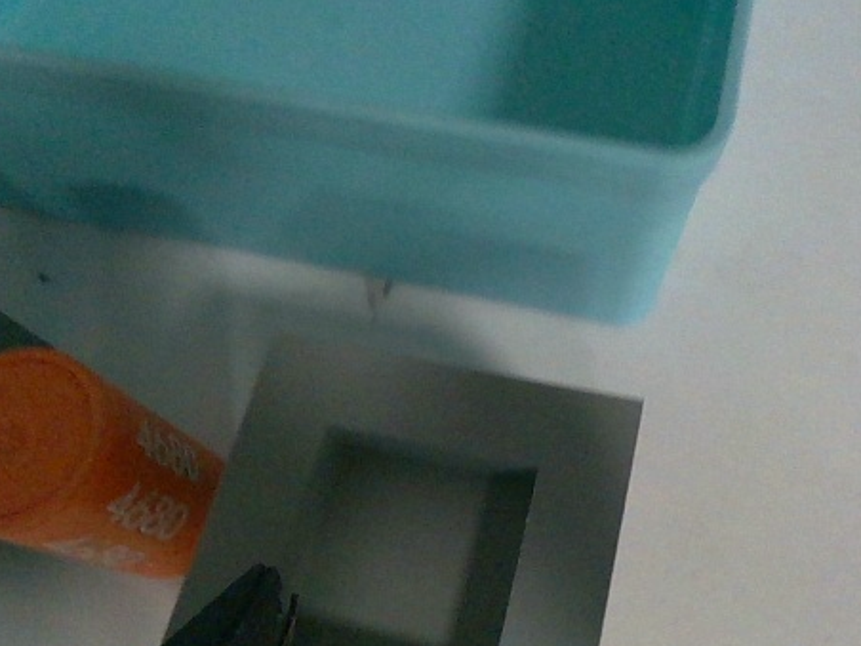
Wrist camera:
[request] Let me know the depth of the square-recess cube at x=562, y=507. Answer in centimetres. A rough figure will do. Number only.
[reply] 16
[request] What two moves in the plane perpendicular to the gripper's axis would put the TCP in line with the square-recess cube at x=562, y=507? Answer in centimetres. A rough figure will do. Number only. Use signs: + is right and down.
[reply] (1, 3)
